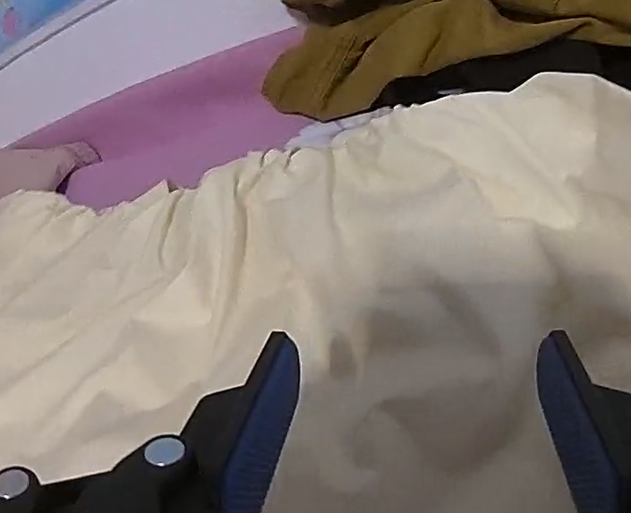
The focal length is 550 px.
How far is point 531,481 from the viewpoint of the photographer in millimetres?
126

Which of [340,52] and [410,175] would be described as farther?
[340,52]

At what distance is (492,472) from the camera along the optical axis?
13.2 centimetres

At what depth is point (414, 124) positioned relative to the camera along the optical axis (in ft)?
0.768

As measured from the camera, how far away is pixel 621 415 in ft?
0.263

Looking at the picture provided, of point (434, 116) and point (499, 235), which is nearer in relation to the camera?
point (499, 235)

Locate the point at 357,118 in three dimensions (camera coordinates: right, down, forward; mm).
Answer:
(28, -97, 386)

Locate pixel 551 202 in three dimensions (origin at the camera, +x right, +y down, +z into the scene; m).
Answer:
(0.082, -0.018, 0.181)

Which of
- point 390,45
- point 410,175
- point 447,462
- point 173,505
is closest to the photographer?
point 173,505

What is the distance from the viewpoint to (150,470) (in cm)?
7.7

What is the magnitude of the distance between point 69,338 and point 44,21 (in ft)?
1.526

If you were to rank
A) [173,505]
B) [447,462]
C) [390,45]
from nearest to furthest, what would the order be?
[173,505]
[447,462]
[390,45]

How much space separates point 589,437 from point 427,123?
0.571 ft

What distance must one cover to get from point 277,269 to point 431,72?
190 millimetres

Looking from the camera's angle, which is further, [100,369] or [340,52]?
[340,52]

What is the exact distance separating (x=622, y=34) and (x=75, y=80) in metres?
0.572

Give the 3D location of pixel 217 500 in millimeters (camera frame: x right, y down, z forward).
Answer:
(-16, 36, 76)

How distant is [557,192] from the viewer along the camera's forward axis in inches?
7.24

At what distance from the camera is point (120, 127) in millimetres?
591

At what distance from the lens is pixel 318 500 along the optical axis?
0.472ft

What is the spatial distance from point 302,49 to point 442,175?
0.257 meters

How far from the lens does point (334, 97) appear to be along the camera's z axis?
0.401 metres

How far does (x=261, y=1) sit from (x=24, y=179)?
29.9 cm
